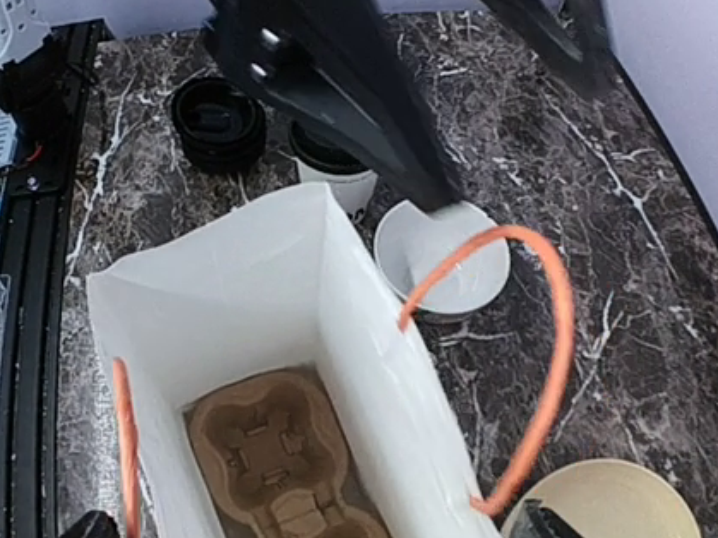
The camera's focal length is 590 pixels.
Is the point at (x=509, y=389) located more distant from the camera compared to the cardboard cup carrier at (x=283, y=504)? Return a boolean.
true
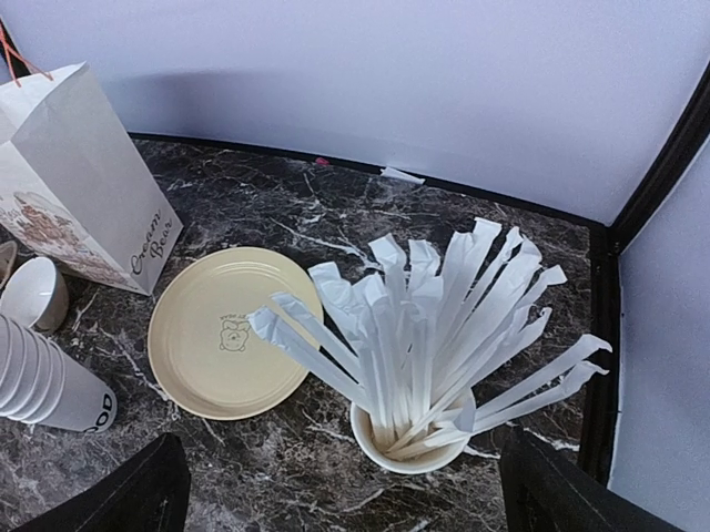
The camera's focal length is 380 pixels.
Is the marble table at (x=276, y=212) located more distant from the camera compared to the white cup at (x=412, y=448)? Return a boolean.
true
